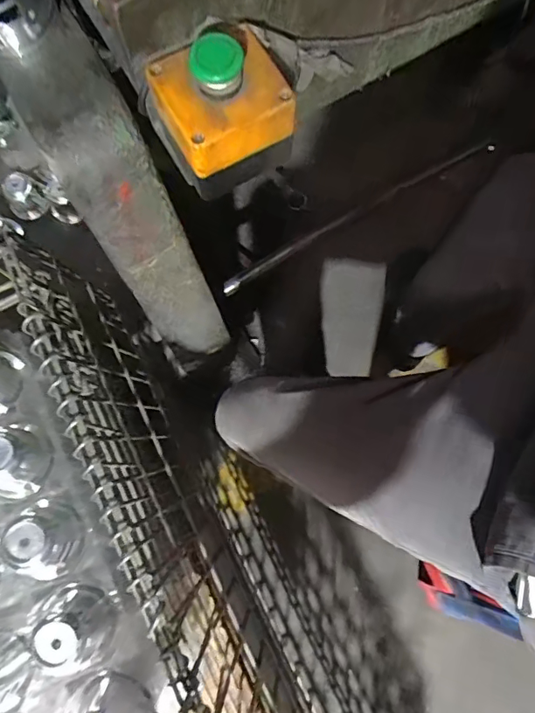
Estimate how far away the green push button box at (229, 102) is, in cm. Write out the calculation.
Endpoints: (197, 37), (272, 171)
True span ≈ 10.5 cm
Span in the image = √((272 - 197)² + (171 - 37)²) = 154 px
Focal length ≈ 490 px
Depth = focal length × true span / span in the image = 490 × 10.5 / 154 = 33.4 cm
